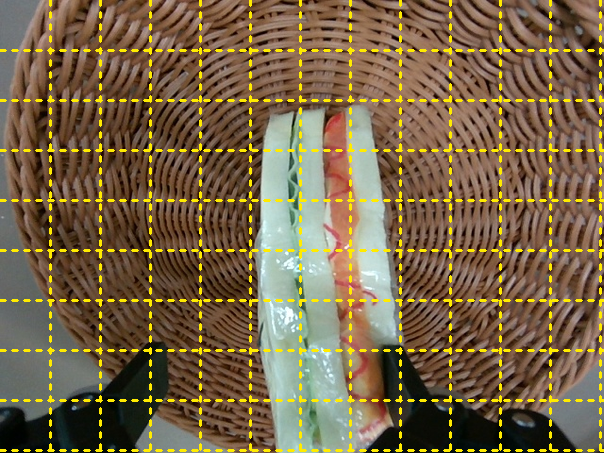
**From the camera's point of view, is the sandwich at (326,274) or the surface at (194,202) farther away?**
the surface at (194,202)

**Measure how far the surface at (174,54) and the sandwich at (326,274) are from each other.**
approx. 13.2 cm

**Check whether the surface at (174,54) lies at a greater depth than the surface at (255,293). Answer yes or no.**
no

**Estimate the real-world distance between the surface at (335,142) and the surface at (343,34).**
approx. 5.9 cm

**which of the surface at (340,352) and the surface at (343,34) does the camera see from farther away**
the surface at (343,34)

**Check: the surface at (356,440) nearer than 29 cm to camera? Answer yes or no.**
yes

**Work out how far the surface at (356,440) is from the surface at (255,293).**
approx. 11.0 cm

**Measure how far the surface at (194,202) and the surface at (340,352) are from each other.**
approx. 12.1 cm

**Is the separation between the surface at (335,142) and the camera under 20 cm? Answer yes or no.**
yes

